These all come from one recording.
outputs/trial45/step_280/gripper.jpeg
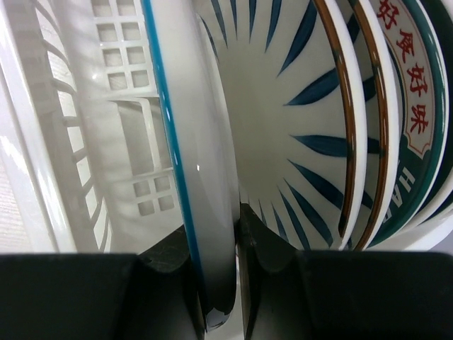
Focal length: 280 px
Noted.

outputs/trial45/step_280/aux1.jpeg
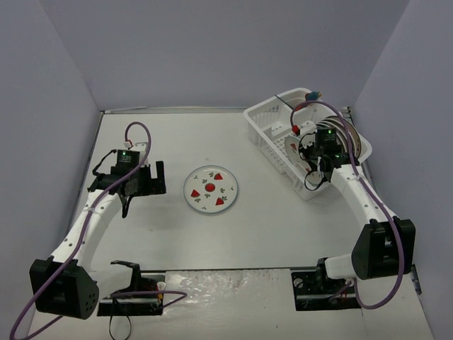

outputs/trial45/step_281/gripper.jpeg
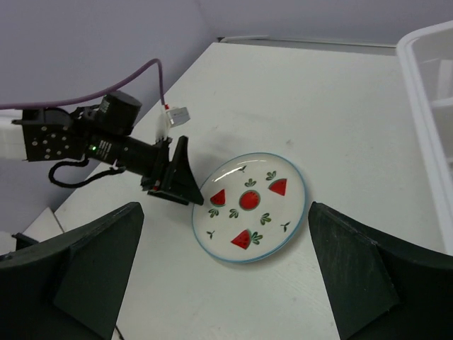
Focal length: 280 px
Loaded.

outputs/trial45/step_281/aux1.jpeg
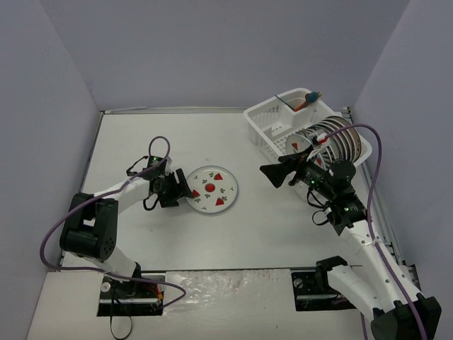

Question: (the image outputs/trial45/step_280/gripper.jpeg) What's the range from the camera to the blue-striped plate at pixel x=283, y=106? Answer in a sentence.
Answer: Along the camera's viewing axis, the blue-striped plate at pixel x=283, y=106 is 136 millimeters out.

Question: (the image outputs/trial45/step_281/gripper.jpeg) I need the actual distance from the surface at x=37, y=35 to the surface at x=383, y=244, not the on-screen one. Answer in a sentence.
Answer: The distance of the surface at x=37, y=35 from the surface at x=383, y=244 is about 781 millimeters.

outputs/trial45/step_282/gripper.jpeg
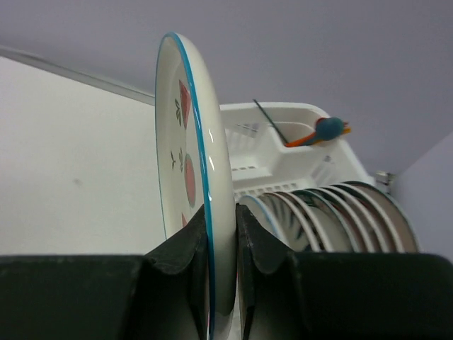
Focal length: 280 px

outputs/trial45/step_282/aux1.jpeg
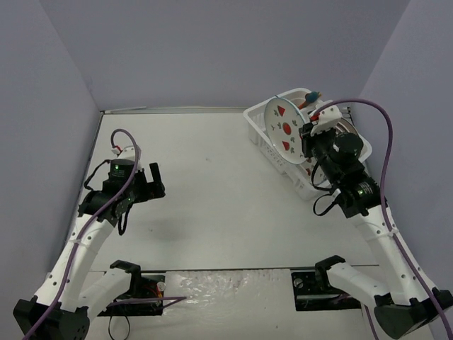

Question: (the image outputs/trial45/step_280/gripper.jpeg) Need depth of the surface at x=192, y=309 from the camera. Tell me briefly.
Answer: The surface at x=192, y=309 sits 88 millimeters from the camera.

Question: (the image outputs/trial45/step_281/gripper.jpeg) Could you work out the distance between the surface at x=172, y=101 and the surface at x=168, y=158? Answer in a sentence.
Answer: As the crow flies, the surface at x=172, y=101 to the surface at x=168, y=158 is 389 millimeters.

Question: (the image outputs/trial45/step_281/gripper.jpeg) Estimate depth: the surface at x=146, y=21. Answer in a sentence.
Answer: The range from the camera to the surface at x=146, y=21 is 767 millimeters.

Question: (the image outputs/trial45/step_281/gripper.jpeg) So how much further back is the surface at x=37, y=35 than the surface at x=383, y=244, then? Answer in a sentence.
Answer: From the camera, the surface at x=37, y=35 is more distant than the surface at x=383, y=244 by 534 millimeters.

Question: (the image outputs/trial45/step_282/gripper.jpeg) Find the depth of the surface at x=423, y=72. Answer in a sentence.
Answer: Seen from the camera, the surface at x=423, y=72 lies at a depth of 491 millimeters.

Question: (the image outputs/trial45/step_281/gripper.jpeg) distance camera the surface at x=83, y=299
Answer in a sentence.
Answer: The distance from the camera to the surface at x=83, y=299 is 89 millimeters.

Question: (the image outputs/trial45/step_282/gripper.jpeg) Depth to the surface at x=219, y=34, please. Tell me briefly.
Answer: The surface at x=219, y=34 sits 543 millimeters from the camera.

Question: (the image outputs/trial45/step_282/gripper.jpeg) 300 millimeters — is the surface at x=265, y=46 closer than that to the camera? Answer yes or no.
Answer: No

